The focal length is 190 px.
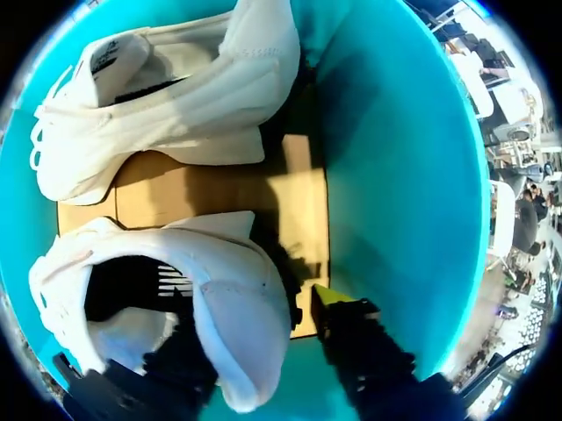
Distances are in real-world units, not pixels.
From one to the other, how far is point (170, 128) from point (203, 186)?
7.3 centimetres

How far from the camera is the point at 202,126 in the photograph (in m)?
0.087

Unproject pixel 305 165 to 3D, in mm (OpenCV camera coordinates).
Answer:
(22, -44, 159)

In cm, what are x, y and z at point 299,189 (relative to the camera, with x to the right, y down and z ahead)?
(1.7, -2.2, 15.8)

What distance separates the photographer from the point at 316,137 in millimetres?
159

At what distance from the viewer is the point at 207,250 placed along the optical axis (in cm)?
7.1

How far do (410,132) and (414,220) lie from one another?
0.130ft

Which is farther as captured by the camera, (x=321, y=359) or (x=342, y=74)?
(x=321, y=359)

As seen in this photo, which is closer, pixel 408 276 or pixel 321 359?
pixel 408 276

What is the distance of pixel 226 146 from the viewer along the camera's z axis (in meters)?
0.122

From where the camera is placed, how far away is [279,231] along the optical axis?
157 millimetres

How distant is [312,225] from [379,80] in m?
0.126

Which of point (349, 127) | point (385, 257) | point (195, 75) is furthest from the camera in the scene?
point (349, 127)

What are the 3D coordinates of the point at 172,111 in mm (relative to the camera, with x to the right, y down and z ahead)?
(-49, -47, 65)

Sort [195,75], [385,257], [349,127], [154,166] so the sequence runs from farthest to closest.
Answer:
1. [154,166]
2. [349,127]
3. [385,257]
4. [195,75]

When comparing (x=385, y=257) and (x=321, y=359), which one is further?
(x=321, y=359)

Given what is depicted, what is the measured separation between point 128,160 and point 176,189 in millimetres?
67

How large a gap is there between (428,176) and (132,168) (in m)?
0.219

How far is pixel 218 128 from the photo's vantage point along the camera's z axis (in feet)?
0.319

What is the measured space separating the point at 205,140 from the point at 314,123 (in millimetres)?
102

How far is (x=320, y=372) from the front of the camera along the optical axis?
0.111 meters

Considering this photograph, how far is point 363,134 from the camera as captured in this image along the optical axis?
9.9cm

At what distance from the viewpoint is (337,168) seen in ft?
0.453
